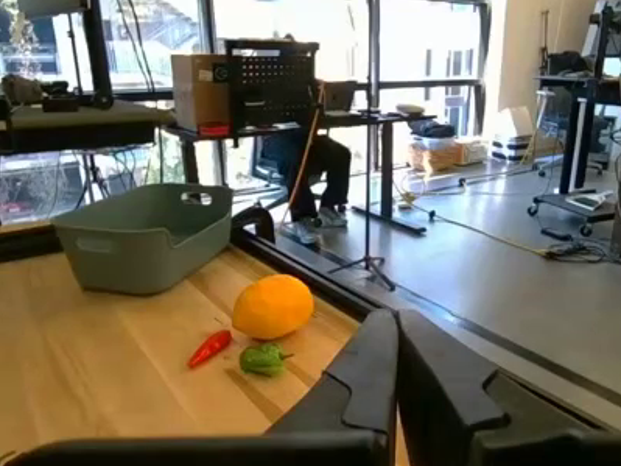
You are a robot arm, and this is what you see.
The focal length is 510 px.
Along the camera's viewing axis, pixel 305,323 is 0.5 m out.
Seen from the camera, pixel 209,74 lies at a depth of 2.5 m.
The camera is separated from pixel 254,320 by 0.4 m.
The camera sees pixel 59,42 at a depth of 3.2 m.
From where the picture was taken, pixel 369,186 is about 3.5 m away.
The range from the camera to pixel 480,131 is 4.8 m.
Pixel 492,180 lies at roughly 4.6 m from the camera.
